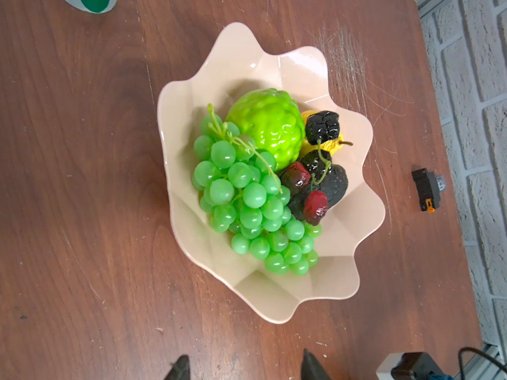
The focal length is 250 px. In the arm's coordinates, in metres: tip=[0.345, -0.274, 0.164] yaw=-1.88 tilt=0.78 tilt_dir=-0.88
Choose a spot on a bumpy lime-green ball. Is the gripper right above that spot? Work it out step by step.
Bumpy lime-green ball: pixel (267, 128)
Spot straight below the gripper: (167, 311)
Offset right in the image ≈ 0.057 m
Offset up in the image ≈ 0.142 m
Image right, in the arm's axes = (cos(yaw), sin(yaw)) = (cos(-1.88), sin(-1.88)) = (-0.304, -0.953)
Image up, in the arm's axes = (-sin(yaw), cos(yaw)) = (0.953, -0.304)
Move = offset right · image right + offset up · image up = 0.057 · (-0.304, -0.953) + 0.142 · (0.953, -0.304) = (0.118, -0.097) m
Goal = tip + move = (0.345, -0.274) + (0.118, -0.097) = (0.463, -0.371) m
Length of the move = √(0.118² + (-0.097)²) = 0.153 m
Lined up (within 0.02 m)? 0.153 ≥ 0.02, so no
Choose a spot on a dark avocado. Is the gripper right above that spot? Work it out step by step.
Dark avocado: pixel (335, 184)
Spot straight below the gripper: (167, 311)
Offset right in the image ≈ 0.153 m
Offset up in the image ≈ 0.116 m
Image right, in the arm's axes = (cos(yaw), sin(yaw)) = (cos(-1.88), sin(-1.88)) = (-0.304, -0.953)
Image up, in the arm's axes = (-sin(yaw), cos(yaw)) = (0.953, -0.304)
Move = offset right · image right + offset up · image up = 0.153 · (-0.304, -0.953) + 0.116 · (0.953, -0.304) = (0.064, -0.181) m
Goal = tip + move = (0.345, -0.274) + (0.064, -0.181) = (0.409, -0.455) m
Length of the move = √(0.064² + (-0.181)²) = 0.192 m
Lined up (within 0.02 m)? 0.192 ≥ 0.02, so no
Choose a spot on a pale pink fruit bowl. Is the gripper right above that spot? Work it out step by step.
Pale pink fruit bowl: pixel (320, 281)
Spot straight below the gripper: (167, 311)
Offset right in the image ≈ 0.142 m
Offset up in the image ≈ 0.023 m
Image right, in the arm's axes = (cos(yaw), sin(yaw)) = (cos(-1.88), sin(-1.88)) = (-0.304, -0.953)
Image up, in the arm's axes = (-sin(yaw), cos(yaw)) = (0.953, -0.304)
Move = offset right · image right + offset up · image up = 0.142 · (-0.304, -0.953) + 0.023 · (0.953, -0.304) = (-0.021, -0.142) m
Goal = tip + move = (0.345, -0.274) + (-0.021, -0.142) = (0.324, -0.416) m
Length of the move = √((-0.021)² + (-0.142)²) = 0.144 m
Lined up (within 0.02 m)? 0.144 ≥ 0.02, so no
